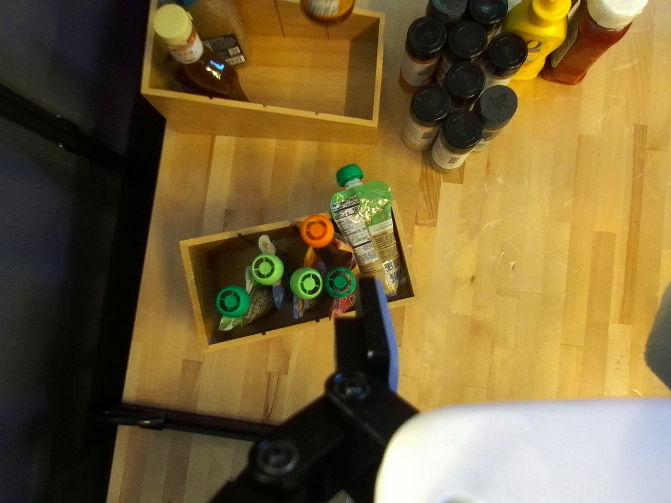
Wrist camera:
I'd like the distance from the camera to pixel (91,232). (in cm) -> 78.2 cm
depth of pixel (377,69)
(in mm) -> 609 mm
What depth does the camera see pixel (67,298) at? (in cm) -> 73.6 cm
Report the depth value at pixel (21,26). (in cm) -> 61.3 cm
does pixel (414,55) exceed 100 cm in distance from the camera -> no
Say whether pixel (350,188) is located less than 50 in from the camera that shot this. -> yes
